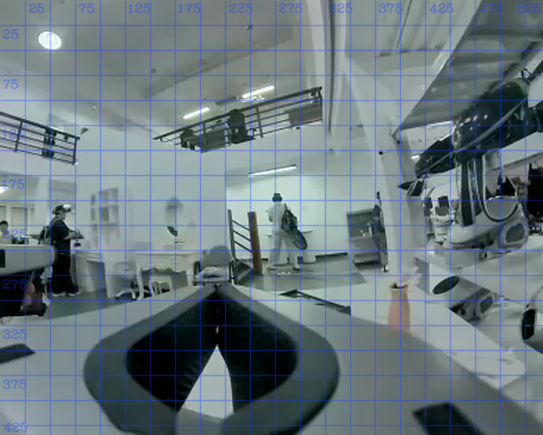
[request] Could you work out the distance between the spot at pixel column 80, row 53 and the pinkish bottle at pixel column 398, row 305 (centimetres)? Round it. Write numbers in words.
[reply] Six hundred ninety centimetres
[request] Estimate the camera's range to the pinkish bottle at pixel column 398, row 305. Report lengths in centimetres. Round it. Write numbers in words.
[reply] Forty-nine centimetres
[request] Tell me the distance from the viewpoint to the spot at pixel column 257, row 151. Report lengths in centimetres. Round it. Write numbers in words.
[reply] Four hundred fifty-five centimetres
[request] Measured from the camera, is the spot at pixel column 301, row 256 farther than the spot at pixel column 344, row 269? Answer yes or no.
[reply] Yes
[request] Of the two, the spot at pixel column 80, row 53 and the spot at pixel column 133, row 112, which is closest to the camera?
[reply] The spot at pixel column 80, row 53
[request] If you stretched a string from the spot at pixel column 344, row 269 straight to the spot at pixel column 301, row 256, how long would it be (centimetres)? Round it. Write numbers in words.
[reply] One hundred thirty-three centimetres
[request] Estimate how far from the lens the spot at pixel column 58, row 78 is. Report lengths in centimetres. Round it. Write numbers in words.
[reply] Three hundred twelve centimetres
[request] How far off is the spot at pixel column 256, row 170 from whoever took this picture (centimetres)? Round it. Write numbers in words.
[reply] Five hundred fifty-nine centimetres
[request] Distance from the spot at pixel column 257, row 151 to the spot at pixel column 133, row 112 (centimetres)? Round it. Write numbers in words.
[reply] Five hundred nineteen centimetres
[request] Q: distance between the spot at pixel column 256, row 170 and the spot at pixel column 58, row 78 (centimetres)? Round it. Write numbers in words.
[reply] Six hundred thirty-nine centimetres
